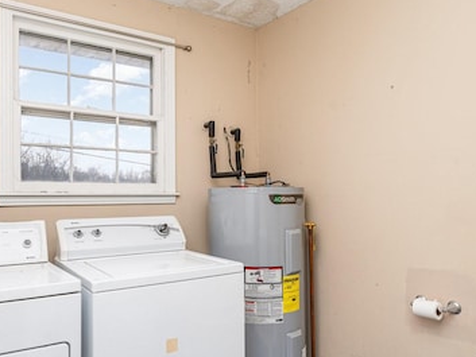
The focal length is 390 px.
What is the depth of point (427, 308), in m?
1.846
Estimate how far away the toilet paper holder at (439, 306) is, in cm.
182.4
